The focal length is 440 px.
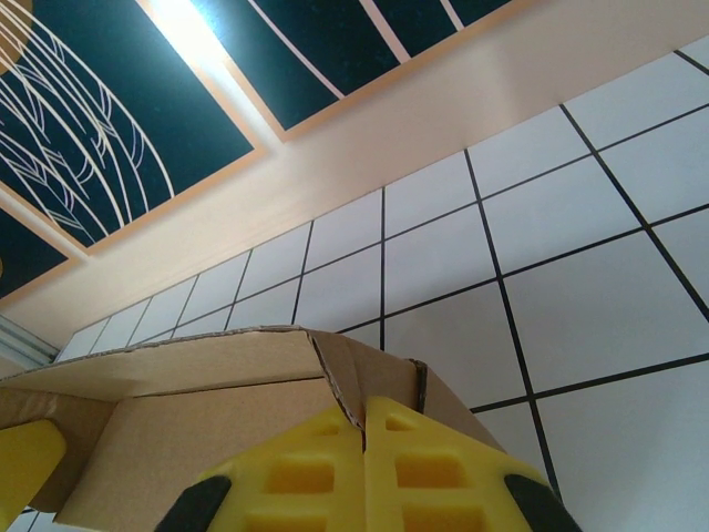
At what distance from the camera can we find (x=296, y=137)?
475mm

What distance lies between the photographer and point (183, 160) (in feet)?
1.649

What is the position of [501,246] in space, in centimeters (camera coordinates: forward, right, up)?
(34.7, 11.7, 1.9)

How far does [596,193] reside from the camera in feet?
1.085

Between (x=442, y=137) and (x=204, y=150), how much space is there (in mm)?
264

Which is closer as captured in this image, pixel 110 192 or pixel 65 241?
pixel 110 192

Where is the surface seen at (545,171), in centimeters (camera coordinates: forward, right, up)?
(37.8, 16.6, 8.6)

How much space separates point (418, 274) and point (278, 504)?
32.9 centimetres

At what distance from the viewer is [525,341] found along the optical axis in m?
0.281

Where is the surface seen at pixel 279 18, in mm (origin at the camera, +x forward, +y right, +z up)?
(396, -68, 230)

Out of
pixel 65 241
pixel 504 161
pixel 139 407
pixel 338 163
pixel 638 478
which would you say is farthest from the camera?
pixel 65 241

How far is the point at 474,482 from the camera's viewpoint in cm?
6.2

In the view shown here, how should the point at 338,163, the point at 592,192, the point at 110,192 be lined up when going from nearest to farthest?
the point at 592,192 → the point at 338,163 → the point at 110,192

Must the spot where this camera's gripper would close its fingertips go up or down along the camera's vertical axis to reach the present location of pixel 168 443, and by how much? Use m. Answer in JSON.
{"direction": "down", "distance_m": 0.028}

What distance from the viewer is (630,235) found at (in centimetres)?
29.0

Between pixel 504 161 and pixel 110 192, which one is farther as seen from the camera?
pixel 110 192

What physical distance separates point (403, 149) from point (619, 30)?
219 mm

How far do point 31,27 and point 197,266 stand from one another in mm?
316

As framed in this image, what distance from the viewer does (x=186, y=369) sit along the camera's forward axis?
0.471ft

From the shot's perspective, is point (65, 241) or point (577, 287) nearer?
point (577, 287)

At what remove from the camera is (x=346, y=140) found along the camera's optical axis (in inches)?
18.63

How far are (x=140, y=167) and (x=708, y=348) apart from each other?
547 mm

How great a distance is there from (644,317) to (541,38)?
27.7 centimetres

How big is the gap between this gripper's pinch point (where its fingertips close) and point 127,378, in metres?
0.104

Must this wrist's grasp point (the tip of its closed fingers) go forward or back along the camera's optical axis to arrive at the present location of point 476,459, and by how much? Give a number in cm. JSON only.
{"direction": "back", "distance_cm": 2.7}

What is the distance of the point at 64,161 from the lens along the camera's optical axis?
513mm

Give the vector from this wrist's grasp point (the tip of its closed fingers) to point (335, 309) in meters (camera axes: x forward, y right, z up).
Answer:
(0.314, -0.020, -0.002)
